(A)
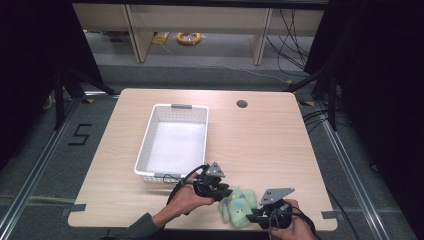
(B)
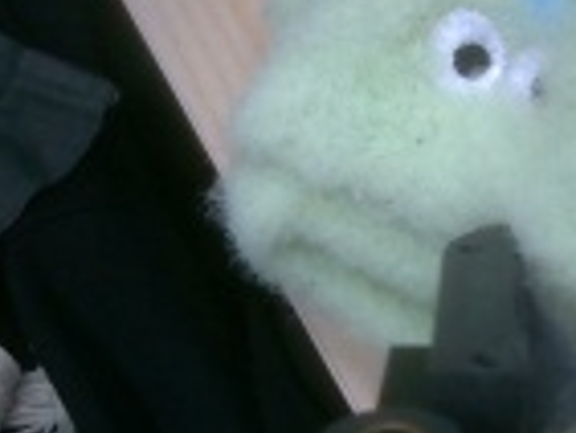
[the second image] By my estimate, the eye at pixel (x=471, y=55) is 11.1 centimetres from the camera.
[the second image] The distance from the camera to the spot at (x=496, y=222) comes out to 9.3 centimetres.
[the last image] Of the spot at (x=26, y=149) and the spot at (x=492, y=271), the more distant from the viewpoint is the spot at (x=26, y=149).
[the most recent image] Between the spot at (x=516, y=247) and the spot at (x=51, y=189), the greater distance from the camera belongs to the spot at (x=51, y=189).
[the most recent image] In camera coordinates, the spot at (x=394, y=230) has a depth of 9.7 centimetres.
